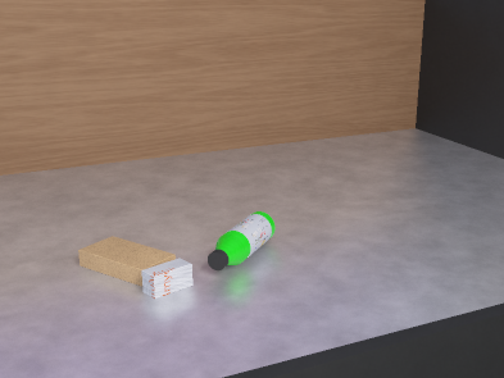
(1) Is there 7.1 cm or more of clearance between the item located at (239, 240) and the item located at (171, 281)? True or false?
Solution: false
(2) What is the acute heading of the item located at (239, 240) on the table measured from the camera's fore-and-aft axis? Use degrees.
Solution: around 25°
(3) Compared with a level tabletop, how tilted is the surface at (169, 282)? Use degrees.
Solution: around 90°
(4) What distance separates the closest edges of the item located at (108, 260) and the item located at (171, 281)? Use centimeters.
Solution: around 1.5 cm
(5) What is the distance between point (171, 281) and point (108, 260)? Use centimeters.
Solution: around 11.8 cm
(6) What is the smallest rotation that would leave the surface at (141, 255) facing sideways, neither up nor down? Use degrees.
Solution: around 90°
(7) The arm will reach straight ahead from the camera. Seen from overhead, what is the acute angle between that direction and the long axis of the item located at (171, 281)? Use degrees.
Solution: around 49°
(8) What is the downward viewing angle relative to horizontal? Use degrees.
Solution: around 18°
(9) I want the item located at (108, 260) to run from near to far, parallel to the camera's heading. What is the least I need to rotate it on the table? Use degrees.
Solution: around 54°
